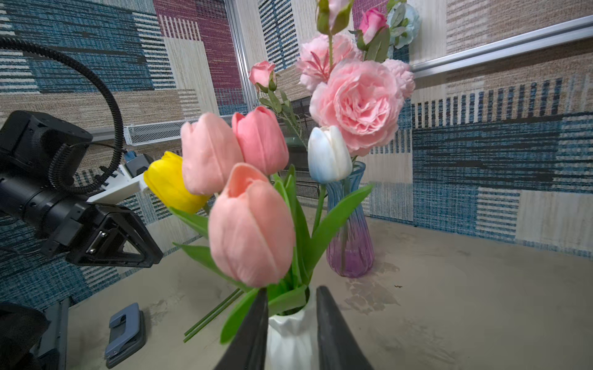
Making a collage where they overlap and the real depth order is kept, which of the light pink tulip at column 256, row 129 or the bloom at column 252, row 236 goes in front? the bloom
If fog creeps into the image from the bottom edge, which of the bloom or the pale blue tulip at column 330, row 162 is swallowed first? the bloom
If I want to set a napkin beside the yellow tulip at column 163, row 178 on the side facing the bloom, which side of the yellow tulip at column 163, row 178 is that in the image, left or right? right
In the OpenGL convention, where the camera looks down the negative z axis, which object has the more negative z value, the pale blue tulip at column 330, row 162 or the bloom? the pale blue tulip
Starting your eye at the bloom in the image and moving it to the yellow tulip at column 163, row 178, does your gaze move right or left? left
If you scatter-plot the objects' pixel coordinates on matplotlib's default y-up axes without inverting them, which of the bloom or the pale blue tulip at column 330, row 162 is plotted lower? the pale blue tulip
